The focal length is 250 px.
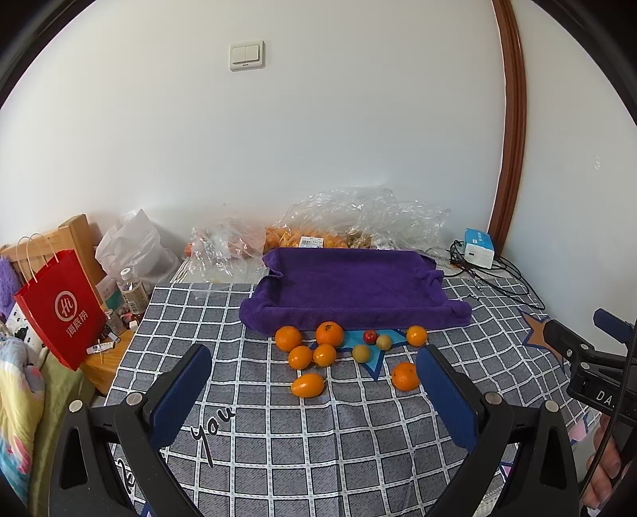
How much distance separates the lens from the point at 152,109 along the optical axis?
0.460 metres

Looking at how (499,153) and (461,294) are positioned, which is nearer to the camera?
(461,294)

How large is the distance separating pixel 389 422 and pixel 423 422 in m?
0.045

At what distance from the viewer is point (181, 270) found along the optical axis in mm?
530

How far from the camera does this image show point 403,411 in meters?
0.264

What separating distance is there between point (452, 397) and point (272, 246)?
57.4 cm

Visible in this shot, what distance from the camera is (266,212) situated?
0.655m

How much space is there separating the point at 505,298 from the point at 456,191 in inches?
14.28

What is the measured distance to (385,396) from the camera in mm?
287

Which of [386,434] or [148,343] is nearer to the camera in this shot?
[386,434]

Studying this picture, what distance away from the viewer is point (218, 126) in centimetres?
52.0

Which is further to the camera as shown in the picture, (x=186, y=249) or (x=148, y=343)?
(x=186, y=249)

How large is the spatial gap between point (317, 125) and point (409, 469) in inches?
27.49

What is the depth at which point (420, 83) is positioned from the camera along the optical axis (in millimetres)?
464

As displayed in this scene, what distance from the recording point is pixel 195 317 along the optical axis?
0.398 m

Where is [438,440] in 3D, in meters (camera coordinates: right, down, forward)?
(0.152, 0.202, 0.222)

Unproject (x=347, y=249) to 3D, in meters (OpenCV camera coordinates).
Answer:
(0.074, -0.060, 0.543)

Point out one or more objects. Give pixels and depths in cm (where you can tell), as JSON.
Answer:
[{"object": "orange citrus fruits", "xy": [329, 333], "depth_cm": 34.5}, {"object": "small red fruit", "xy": [370, 336], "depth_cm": 35.8}, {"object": "purple towel-lined tray", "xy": [350, 286], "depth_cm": 48.1}, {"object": "red paper bag", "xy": [60, 310]}]
